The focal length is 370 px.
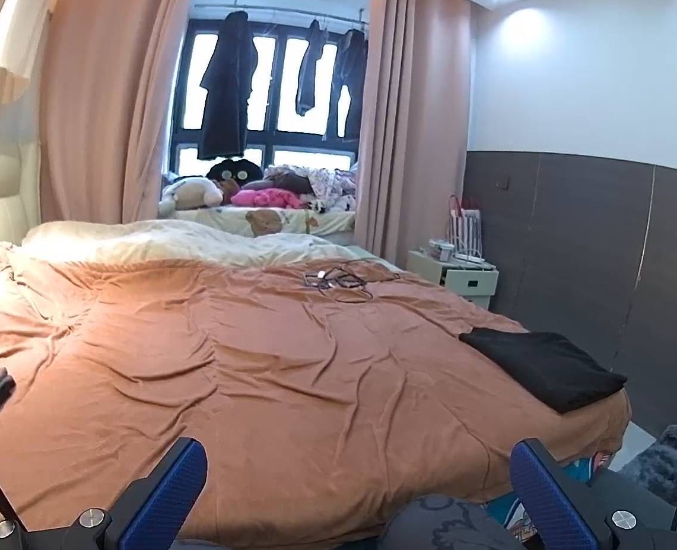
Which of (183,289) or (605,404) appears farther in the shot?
(183,289)

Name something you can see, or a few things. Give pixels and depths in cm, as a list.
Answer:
- cream duvet (163, 241): 123.7 cm

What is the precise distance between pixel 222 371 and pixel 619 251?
1.605 m

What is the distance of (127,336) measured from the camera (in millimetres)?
753

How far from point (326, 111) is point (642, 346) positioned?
256.6 cm

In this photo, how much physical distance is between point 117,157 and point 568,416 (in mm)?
2021

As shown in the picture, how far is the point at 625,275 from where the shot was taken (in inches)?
48.40

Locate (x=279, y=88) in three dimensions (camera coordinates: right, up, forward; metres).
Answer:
(-0.460, 1.467, 2.570)

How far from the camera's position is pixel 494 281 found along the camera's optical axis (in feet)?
6.475

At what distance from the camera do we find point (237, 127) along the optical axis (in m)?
2.099

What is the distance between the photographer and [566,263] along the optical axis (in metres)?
1.548

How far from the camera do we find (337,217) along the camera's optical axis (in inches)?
84.55

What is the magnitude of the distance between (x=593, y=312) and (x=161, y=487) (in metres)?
1.785

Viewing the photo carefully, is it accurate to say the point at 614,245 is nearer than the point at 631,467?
No

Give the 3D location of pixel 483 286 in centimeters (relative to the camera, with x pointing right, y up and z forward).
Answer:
(82.0, -5.1, 195.9)

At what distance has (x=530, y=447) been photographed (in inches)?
3.47

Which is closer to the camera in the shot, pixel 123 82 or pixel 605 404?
pixel 605 404

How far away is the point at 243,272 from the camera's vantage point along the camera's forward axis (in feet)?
4.135
